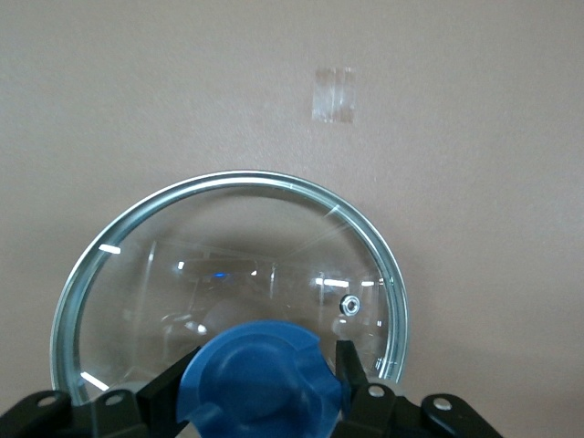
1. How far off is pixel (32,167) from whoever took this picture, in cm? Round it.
Somewhere near 19 cm.
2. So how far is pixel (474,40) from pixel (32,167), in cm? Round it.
It's about 26 cm.
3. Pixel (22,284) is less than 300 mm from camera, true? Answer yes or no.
yes
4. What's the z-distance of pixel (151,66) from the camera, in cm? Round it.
It's 19 cm away.
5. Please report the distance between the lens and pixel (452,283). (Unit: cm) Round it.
Its depth is about 21 cm.
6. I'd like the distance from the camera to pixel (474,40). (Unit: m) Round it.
0.20 m.
